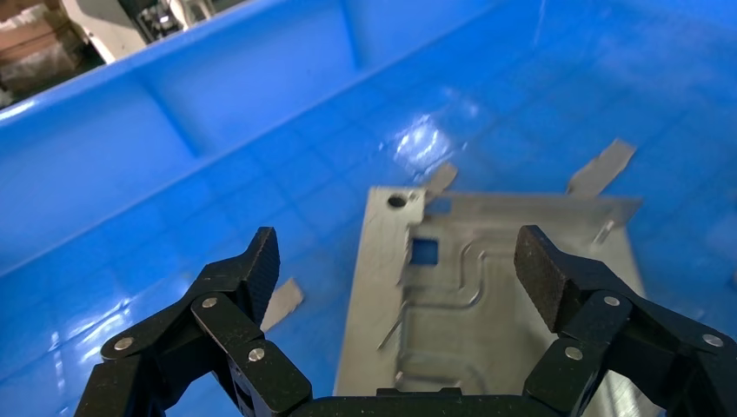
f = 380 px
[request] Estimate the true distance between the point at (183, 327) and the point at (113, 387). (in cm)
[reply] 2.6 cm.
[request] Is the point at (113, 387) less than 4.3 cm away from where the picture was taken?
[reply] No.
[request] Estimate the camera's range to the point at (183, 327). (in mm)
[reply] 105 mm.
